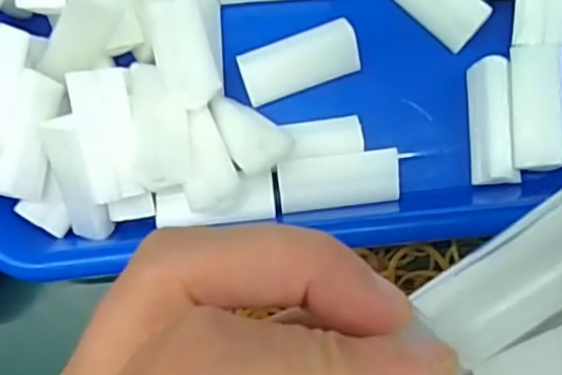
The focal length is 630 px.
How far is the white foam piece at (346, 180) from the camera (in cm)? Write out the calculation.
Endpoints: (278, 188), (399, 173)
Actual size: about 4.6 cm
Apparent size = sqrt((399 - 278)^2 + (188 - 173)^2) = 122 px
Depth = focal length * actual size / apparent size = 630 * 4.6 / 122 = 23.8 cm
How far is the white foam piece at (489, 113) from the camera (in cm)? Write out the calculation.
Endpoints: (487, 56), (496, 184)
Actual size: about 4.9 cm
Apparent size = sqrt((496 - 487)^2 + (184 - 56)^2) = 128 px
Depth = focal length * actual size / apparent size = 630 * 4.9 / 128 = 24.1 cm
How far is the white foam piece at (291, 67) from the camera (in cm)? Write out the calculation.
Endpoints: (243, 82), (356, 40)
Actual size: about 4.7 cm
Apparent size = sqrt((356 - 243)^2 + (82 - 40)^2) = 121 px
Depth = focal length * actual size / apparent size = 630 * 4.7 / 121 = 24.5 cm
